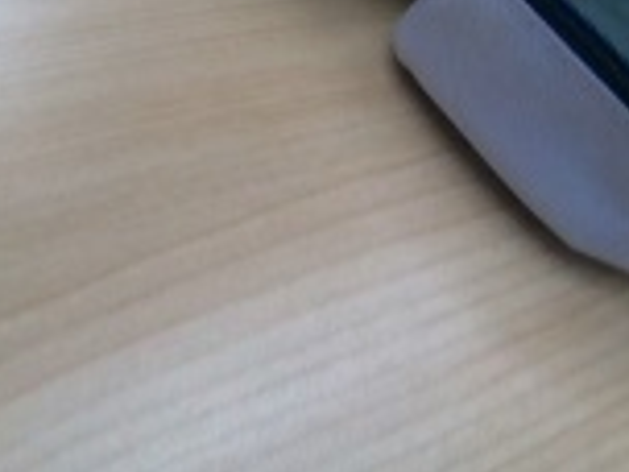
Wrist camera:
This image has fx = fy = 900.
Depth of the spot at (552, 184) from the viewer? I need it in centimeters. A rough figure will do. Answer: 20 cm
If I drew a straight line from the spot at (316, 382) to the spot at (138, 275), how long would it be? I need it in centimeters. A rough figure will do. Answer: 4 cm
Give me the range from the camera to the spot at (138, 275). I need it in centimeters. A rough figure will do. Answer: 17 cm
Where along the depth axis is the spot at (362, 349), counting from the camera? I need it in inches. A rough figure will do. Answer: 7 in
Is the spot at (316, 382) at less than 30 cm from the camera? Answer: yes
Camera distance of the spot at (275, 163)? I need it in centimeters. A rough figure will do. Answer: 20 cm
